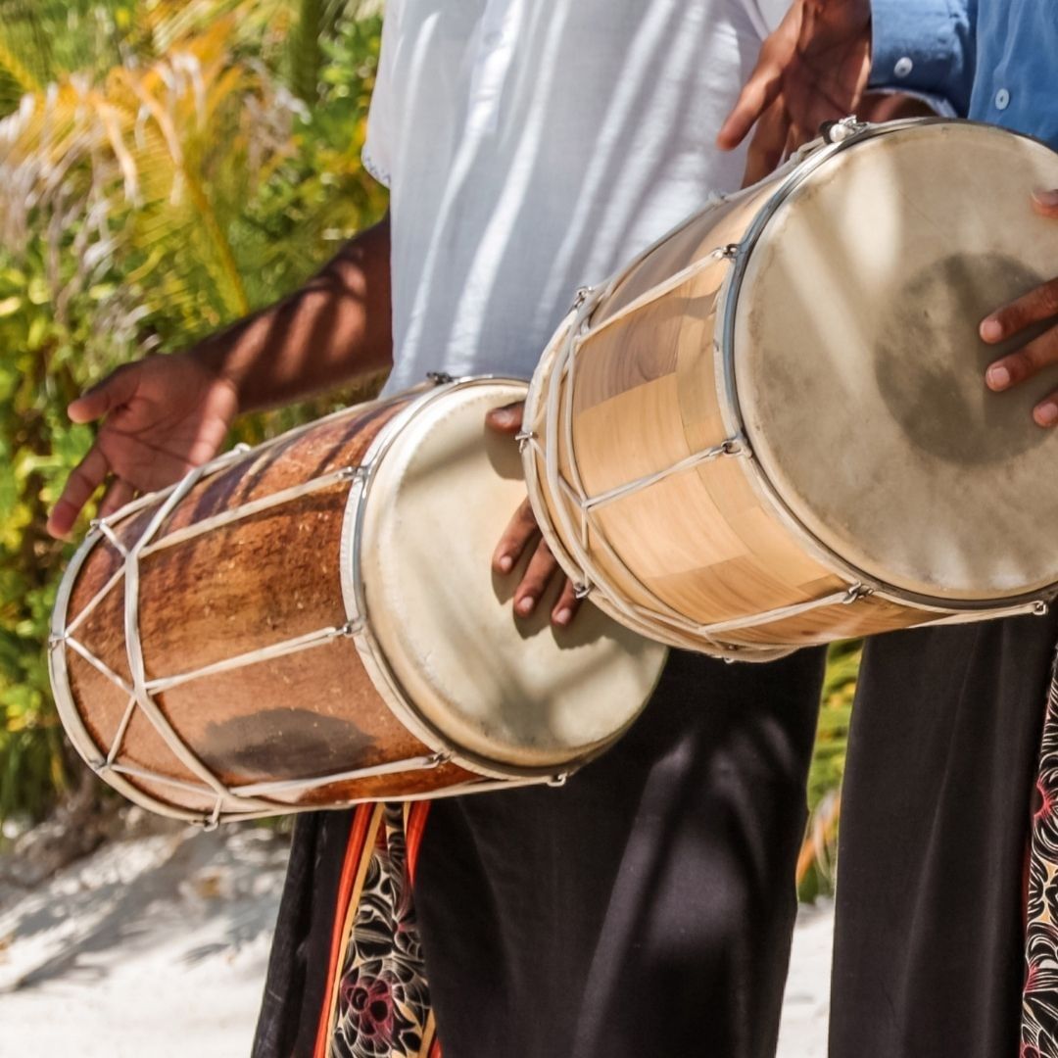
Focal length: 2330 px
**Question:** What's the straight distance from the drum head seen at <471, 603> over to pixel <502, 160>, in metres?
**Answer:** 0.39 m

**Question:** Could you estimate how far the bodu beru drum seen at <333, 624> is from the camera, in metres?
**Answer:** 1.72 m

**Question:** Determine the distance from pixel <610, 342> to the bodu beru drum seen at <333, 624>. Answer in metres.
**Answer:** 0.30 m

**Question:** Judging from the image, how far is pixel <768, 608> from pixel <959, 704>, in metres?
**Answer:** 0.18 m

